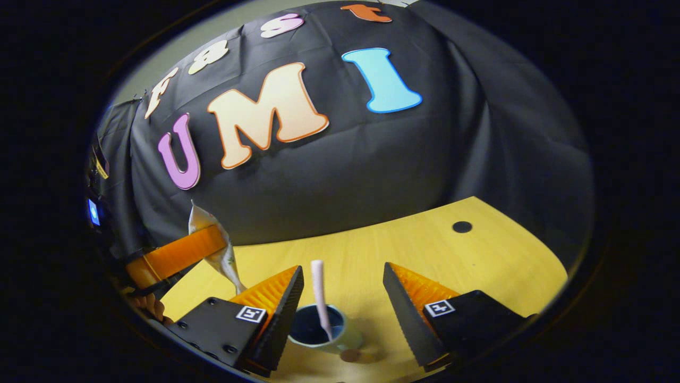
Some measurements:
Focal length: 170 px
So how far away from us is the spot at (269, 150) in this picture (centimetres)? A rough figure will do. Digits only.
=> 43
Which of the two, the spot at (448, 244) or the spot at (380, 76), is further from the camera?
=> spot at (380, 76)
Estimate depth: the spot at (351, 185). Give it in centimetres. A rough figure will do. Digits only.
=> 46
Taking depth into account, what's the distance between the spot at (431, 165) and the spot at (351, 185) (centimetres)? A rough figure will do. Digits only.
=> 24
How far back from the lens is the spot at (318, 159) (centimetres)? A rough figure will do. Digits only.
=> 44
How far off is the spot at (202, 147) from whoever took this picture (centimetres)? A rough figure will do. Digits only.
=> 41
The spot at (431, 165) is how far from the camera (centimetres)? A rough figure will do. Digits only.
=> 44
